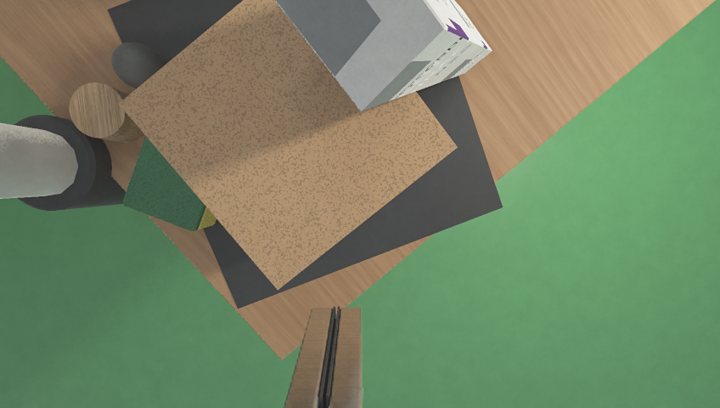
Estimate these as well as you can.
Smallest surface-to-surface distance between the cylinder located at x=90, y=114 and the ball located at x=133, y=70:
9 mm
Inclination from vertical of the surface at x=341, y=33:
55 deg
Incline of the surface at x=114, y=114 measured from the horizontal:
0 deg
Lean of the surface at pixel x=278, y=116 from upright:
90 deg
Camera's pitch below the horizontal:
85 deg
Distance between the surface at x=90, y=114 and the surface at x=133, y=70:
58 mm
